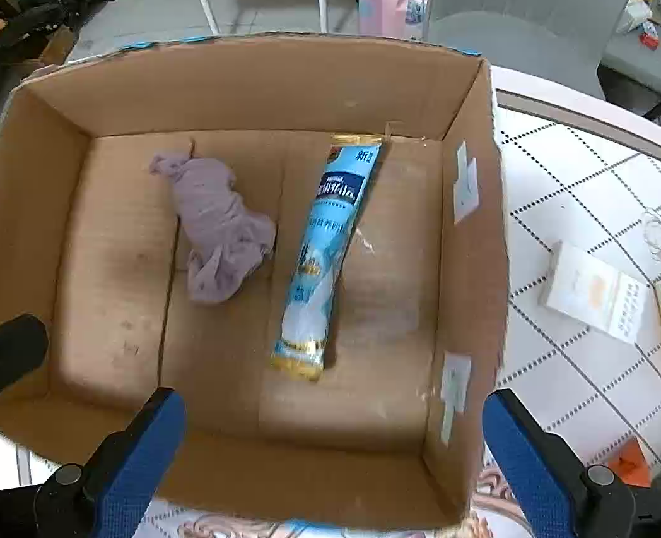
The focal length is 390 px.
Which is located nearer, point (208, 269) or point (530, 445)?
point (530, 445)

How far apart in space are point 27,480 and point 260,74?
17.37 inches

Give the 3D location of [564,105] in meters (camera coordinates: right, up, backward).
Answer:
(0.216, 0.153, -0.289)

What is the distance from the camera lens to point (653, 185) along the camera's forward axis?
0.277 metres

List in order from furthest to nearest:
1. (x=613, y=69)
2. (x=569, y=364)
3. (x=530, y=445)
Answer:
(x=613, y=69) > (x=569, y=364) > (x=530, y=445)

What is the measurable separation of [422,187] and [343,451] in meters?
0.198

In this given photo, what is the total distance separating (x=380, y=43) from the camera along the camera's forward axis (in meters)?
0.187

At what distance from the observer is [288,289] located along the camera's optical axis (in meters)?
0.274

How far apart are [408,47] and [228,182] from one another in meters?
0.150

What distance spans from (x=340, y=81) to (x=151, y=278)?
19.8 centimetres

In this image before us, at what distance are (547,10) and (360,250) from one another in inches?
27.44

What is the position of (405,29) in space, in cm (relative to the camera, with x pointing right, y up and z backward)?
(17.8, 57.8, -79.7)

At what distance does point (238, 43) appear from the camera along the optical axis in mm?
193

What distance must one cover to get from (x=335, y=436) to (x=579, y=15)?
0.826 m

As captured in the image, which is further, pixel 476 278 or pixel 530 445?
pixel 476 278

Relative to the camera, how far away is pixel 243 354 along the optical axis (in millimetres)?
268

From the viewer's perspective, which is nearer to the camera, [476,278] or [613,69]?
[476,278]

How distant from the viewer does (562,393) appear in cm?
25.9

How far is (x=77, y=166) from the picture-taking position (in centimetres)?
29.0

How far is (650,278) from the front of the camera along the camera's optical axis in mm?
266

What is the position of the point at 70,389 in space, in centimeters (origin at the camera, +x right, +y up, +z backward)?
(-22.3, -10.1, -26.8)

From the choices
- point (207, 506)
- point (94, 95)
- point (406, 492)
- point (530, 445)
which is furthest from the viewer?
point (94, 95)

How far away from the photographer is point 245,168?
0.947ft
